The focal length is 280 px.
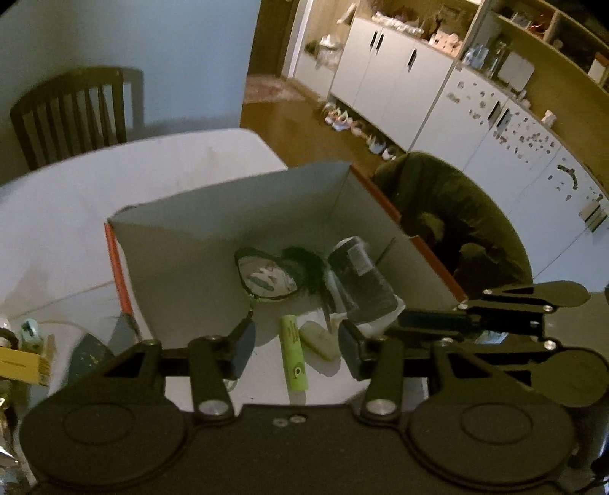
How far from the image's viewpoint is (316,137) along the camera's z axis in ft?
6.43

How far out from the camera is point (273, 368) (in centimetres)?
26.2

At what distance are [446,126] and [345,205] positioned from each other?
156.1 cm

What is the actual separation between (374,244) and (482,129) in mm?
1504

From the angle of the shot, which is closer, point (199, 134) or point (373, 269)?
point (373, 269)

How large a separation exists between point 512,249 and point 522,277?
63 millimetres

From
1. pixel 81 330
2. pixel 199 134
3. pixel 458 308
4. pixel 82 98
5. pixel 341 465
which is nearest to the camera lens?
pixel 341 465

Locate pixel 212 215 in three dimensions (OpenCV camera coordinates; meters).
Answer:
(-0.085, -0.043, 0.267)

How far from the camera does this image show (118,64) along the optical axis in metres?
0.68

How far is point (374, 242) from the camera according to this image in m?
0.33

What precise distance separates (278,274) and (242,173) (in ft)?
0.70

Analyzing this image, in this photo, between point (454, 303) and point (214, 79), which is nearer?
point (454, 303)

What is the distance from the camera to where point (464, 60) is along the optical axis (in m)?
1.15

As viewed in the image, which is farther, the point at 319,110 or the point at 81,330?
the point at 319,110

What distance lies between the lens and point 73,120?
2.202 ft

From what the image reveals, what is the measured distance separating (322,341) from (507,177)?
156.7cm

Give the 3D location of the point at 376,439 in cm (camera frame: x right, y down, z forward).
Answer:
(1.6, 3.7, 4.9)

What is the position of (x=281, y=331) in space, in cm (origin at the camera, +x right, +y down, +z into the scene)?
(-1.8, 7.1, 27.9)

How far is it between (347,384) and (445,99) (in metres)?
1.76

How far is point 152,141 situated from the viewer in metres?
0.42

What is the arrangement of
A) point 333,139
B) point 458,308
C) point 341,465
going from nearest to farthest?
point 341,465 < point 458,308 < point 333,139

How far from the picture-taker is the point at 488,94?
1121 millimetres

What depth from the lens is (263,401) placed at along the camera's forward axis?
0.24 metres
